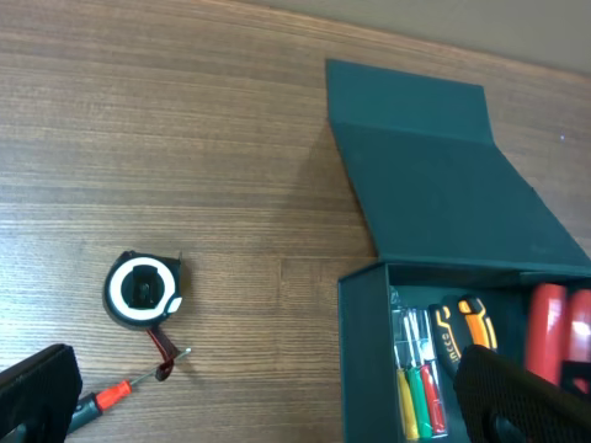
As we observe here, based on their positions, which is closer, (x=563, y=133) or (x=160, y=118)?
(x=160, y=118)

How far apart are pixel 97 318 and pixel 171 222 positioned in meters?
0.095

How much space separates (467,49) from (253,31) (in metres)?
0.272

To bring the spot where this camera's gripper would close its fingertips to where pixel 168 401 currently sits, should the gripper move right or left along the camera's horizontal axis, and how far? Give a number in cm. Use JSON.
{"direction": "left", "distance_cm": 8.9}

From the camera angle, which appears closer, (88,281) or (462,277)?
(88,281)

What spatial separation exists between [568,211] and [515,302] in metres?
0.145

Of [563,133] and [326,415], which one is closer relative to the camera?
[326,415]

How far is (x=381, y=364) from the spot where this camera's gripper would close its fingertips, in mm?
218

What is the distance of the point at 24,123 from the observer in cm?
32.5

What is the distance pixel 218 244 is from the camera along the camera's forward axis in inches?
13.47

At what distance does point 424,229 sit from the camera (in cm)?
32.8

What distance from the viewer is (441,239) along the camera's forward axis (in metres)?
0.325

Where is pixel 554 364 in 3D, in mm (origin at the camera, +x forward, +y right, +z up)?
(286, 179, -100)

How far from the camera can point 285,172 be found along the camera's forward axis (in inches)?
15.05

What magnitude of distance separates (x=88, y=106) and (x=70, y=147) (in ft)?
0.140

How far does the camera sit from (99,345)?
29.2 centimetres

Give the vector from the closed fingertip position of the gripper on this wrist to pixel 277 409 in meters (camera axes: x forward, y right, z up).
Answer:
(0.221, -0.007, -0.115)

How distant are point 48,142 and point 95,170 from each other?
46 millimetres

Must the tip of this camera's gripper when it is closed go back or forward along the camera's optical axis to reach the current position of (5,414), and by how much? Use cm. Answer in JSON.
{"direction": "back", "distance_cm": 2.8}

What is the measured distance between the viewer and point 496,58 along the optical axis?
0.518m

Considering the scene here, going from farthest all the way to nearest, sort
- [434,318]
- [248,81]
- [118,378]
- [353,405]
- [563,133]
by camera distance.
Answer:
1. [563,133]
2. [248,81]
3. [434,318]
4. [353,405]
5. [118,378]

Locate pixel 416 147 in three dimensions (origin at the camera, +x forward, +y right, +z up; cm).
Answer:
(42.3, 12.5, 7.7)

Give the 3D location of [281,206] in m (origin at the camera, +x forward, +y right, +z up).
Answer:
(0.370, -0.014, 0.014)

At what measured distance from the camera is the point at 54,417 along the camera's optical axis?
0.082 metres

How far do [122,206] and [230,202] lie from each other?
92 millimetres

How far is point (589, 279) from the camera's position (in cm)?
34.3

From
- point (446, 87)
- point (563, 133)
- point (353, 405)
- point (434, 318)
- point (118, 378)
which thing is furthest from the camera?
point (563, 133)
